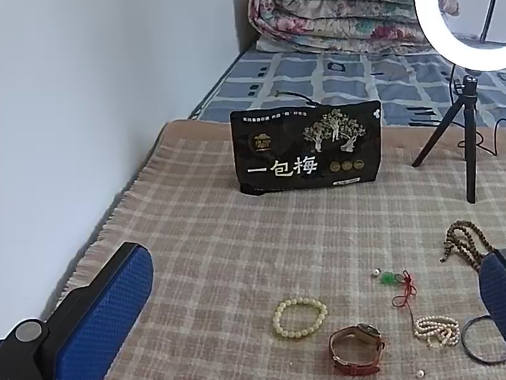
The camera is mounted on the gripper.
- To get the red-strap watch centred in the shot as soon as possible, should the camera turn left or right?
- right
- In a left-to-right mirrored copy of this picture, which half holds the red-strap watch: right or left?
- left
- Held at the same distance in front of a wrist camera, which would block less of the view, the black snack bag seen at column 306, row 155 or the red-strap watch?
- the red-strap watch
